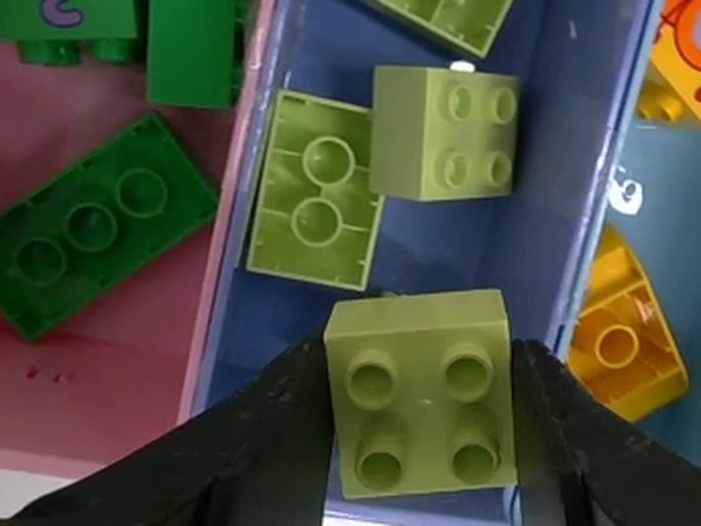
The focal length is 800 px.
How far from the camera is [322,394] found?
138 mm

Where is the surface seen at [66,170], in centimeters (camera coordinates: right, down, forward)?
(-7.1, -2.3, 21.1)

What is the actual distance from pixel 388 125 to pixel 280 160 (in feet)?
0.100

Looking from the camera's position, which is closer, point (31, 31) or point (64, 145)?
point (31, 31)

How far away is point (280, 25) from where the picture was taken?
6.15 inches

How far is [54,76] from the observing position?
0.221 m

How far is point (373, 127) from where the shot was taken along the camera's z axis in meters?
0.199

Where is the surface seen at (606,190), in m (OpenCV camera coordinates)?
(0.055, -0.015, 0.166)

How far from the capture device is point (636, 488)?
7.5 centimetres

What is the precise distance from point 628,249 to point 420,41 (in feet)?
0.273

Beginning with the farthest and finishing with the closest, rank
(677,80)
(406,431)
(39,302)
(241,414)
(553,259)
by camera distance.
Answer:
(39,302) → (677,80) → (553,259) → (406,431) → (241,414)

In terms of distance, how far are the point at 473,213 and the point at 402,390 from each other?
106 millimetres

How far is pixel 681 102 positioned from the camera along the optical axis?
0.665ft

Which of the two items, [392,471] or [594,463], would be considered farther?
[392,471]

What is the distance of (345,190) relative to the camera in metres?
0.211

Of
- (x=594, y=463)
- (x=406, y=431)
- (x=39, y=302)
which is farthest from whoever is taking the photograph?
(x=39, y=302)

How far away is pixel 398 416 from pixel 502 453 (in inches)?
0.78

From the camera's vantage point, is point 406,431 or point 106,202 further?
point 106,202

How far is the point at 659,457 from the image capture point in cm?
8.5

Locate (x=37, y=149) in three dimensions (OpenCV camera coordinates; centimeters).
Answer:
(-8.3, -3.0, 22.4)

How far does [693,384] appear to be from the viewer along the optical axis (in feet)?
0.777

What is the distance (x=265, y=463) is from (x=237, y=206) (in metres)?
0.073

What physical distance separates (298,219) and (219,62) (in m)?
0.043
